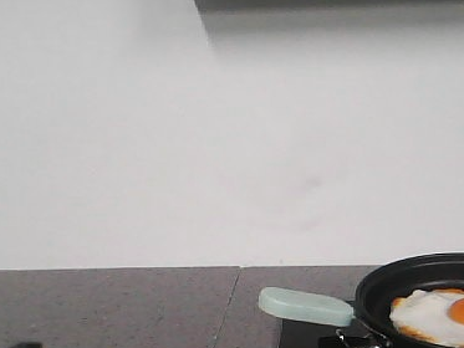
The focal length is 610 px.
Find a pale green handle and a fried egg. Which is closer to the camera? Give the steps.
Pale green handle: pixel (295, 305), depth ≈ 38.8 cm
Fried egg: pixel (453, 317), depth ≈ 44.3 cm
Comparison: 38.8 < 44.3
Answer: pale green handle
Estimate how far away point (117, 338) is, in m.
0.593
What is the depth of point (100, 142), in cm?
68.9
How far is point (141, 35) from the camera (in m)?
0.638
